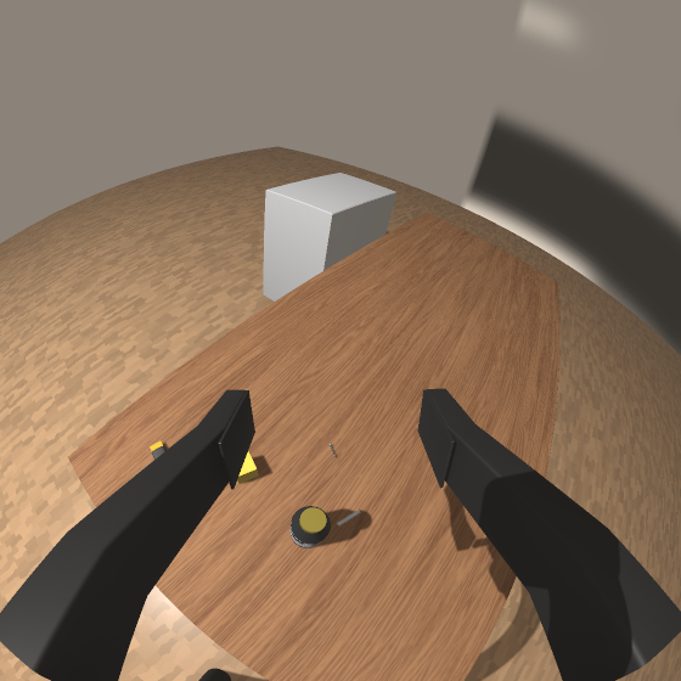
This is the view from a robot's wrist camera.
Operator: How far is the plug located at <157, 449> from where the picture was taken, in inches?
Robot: About 16.2 inches.
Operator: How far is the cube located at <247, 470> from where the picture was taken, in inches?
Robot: About 15.9 inches.
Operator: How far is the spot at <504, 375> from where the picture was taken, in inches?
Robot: About 26.6 inches.
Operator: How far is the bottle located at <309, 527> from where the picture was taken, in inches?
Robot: About 11.5 inches.
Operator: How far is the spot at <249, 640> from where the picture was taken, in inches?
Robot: About 9.9 inches.
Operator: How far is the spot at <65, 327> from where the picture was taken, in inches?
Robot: About 52.2 inches.
